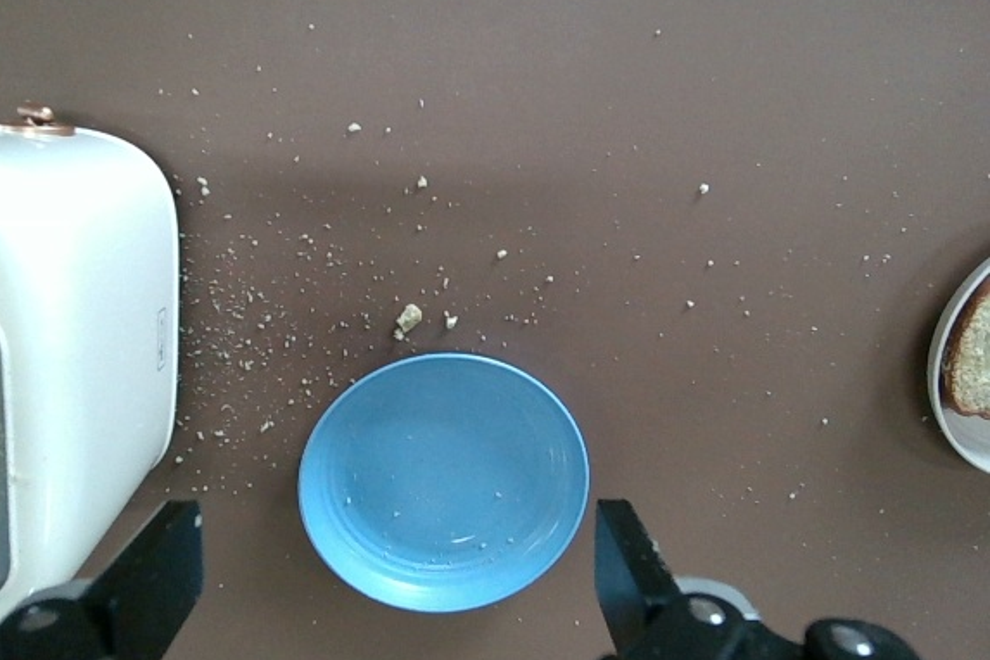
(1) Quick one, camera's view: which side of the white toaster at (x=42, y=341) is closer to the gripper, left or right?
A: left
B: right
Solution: B
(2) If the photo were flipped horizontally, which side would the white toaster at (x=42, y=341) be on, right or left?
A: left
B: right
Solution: B
